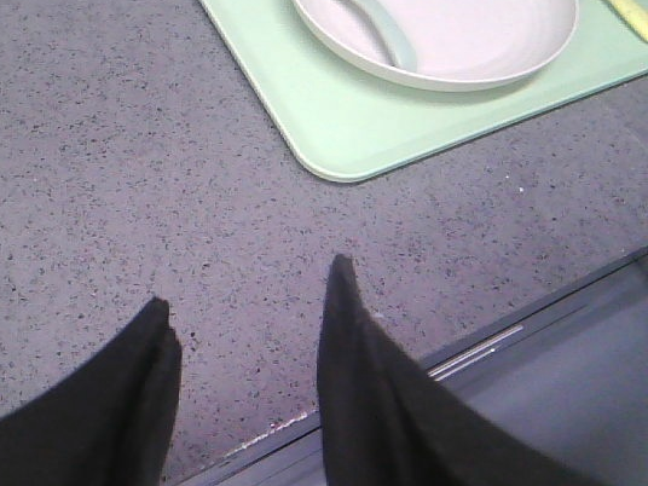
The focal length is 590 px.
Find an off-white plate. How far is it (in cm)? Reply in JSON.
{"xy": [485, 12], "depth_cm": 47.6}
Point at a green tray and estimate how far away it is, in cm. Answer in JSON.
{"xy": [353, 126], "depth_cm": 40.3}
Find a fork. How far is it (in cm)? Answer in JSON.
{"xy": [630, 11], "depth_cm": 48.6}
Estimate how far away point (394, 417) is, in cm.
8.2
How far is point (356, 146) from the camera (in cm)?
39.4
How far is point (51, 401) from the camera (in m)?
0.08
